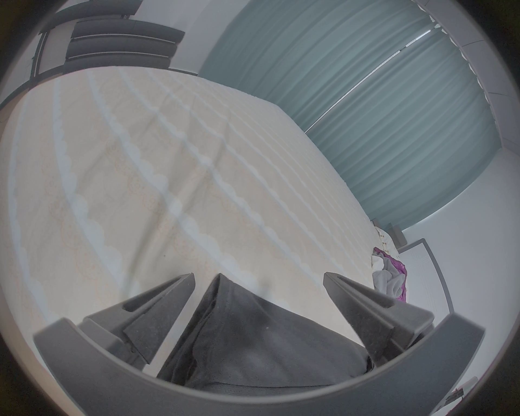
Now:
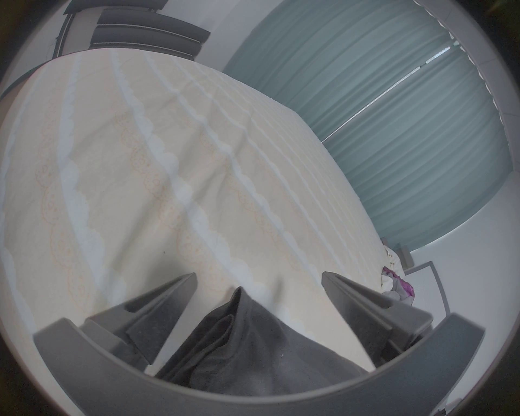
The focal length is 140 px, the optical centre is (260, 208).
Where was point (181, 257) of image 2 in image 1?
[180, 257]
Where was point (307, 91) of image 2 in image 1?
[286, 82]
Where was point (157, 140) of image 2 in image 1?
[147, 163]
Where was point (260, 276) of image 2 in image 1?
[245, 266]
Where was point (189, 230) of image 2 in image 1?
[184, 236]
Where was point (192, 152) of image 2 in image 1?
[177, 169]
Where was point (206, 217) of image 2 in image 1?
[196, 224]
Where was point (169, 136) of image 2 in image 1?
[156, 158]
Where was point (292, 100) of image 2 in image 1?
[273, 93]
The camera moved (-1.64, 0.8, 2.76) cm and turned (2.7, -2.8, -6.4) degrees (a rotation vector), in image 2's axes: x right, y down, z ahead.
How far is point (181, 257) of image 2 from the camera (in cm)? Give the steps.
Same point in image 1: (180, 257)
Lens distortion: too large to triangulate
Estimated depth ≈ 8.4 cm
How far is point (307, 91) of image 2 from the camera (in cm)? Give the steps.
Same point in image 1: (286, 82)
Lens distortion: too large to triangulate
Estimated depth ≈ 113.7 cm
